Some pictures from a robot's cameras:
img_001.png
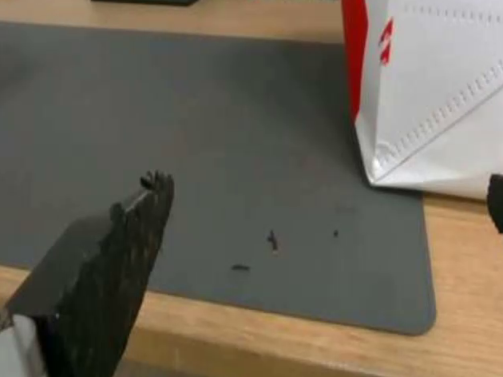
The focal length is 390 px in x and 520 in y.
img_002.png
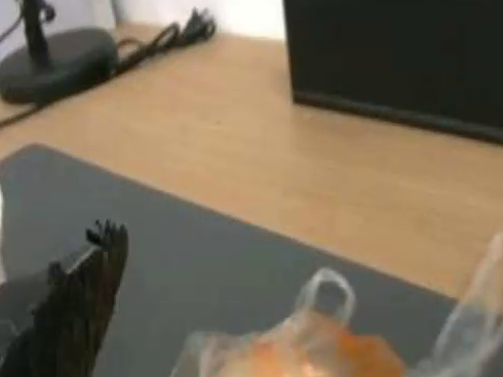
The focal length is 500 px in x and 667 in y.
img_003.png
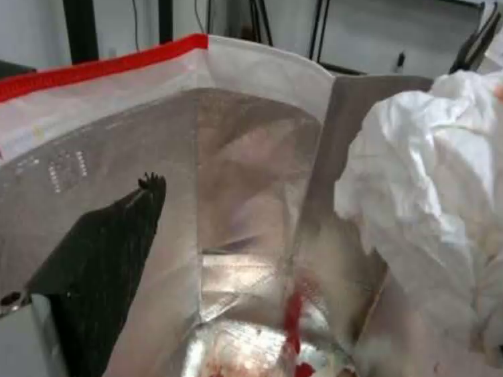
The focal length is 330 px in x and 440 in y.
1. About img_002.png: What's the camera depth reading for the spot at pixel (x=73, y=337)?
0.097 m.
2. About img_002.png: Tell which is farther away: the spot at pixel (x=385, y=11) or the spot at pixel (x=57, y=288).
The spot at pixel (x=385, y=11).
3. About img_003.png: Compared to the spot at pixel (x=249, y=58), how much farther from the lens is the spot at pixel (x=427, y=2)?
2.124 m.
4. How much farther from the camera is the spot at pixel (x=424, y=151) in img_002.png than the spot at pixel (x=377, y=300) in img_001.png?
0.134 m.
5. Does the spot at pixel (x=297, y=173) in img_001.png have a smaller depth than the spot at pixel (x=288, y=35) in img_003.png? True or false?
True.
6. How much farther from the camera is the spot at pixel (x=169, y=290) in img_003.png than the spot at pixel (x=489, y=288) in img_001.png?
0.121 m.
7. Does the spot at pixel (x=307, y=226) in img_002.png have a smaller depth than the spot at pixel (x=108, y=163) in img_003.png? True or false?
False.
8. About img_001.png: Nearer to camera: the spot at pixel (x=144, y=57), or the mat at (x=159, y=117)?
The mat at (x=159, y=117).
